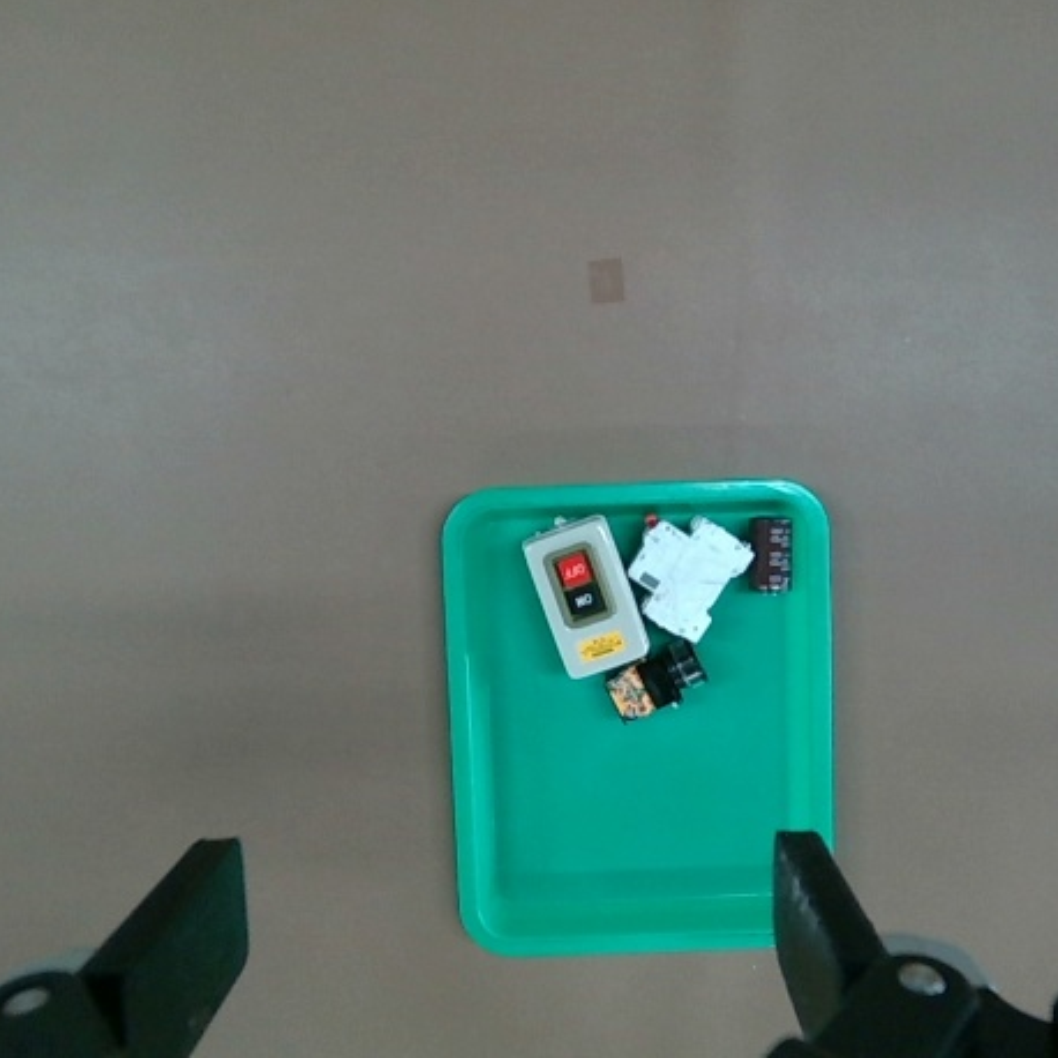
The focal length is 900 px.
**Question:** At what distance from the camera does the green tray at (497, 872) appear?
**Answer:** It's roughly 64.8 centimeters from the lens.

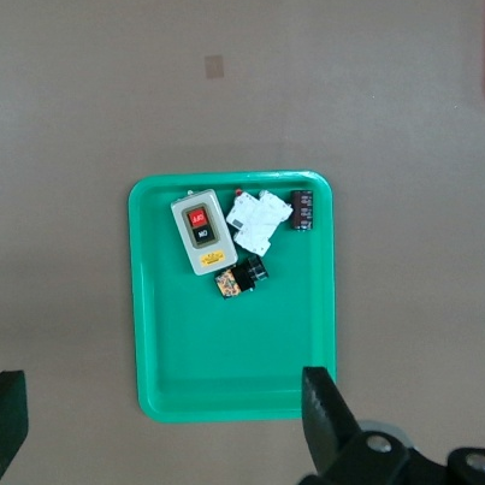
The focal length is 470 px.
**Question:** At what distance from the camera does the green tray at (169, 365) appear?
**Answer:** It's roughly 64.2 centimeters from the lens.

